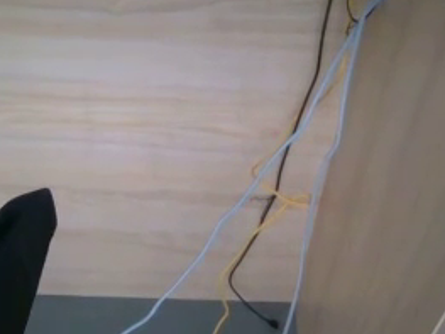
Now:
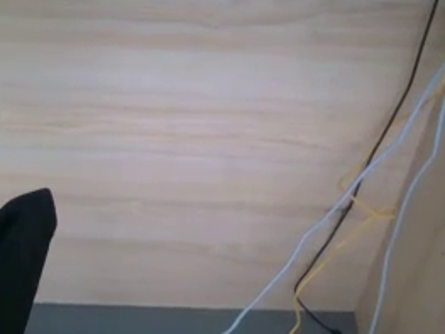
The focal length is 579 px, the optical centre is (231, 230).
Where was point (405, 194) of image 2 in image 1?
[326, 182]
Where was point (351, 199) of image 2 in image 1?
[273, 187]
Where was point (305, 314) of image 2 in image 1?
[239, 304]
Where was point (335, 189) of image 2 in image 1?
[252, 176]
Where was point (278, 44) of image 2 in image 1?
[182, 31]
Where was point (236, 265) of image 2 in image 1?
[169, 254]
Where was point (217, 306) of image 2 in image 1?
[150, 295]
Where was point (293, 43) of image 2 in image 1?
[197, 29]
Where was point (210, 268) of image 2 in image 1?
[144, 257]
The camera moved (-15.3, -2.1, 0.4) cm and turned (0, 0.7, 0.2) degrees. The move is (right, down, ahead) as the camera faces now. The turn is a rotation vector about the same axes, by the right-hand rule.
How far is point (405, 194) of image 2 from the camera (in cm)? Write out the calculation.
Same point in image 1: (326, 182)
Lens distortion: small
Corrected for the turn = (326, 182) rotated by (0, -0.7, -0.2) degrees = (319, 182)
Parallax in x = 319 - 405 = -86 px
Pixels from centre = 319 - 231 = 88 px
Depth = (focal length * move right - pixels from centre * move ahead) / parallax = (579 * (-15.3) - 88 * 0.4) / (-86) = (-8858.7 - 35.2) / (-86) = -8893.9 / (-86) = 103.4 cm
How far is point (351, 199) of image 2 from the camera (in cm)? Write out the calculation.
Same point in image 1: (273, 187)
Lens distortion: small
Corrected for the turn = (273, 187) rotated by (0, -0.7, -0.2) degrees = (266, 187)
Parallax in x = 266 - 351 = -85 px
Pixels from centre = 266 - 231 = 35 px
Depth = (focal length * move right - pixels from centre * move ahead) / parallax = (579 * (-15.3) - 35 * 0.4) / (-85) = (-8858.7 - 14) / (-85) = -8872.7 / (-85) = 104.4 cm
